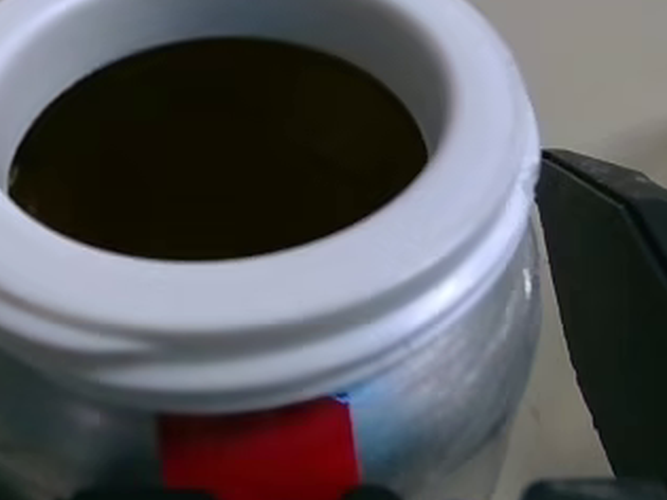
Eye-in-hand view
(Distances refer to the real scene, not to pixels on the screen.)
The distance of point column 217, row 450 from point column 244, row 37 is about 45 millimetres.
The depth at point column 176, row 54 is 89 millimetres.
With point column 185, row 369 set to zero depth, point column 325, row 102 sits at 30 millimetres.
In this image, the depth of point column 217, row 450 is roughly 67 millimetres.
Point column 244, row 37 lies at roughly 90 millimetres from the camera.
Point column 56, row 34 has a depth from the camera of 82 millimetres.
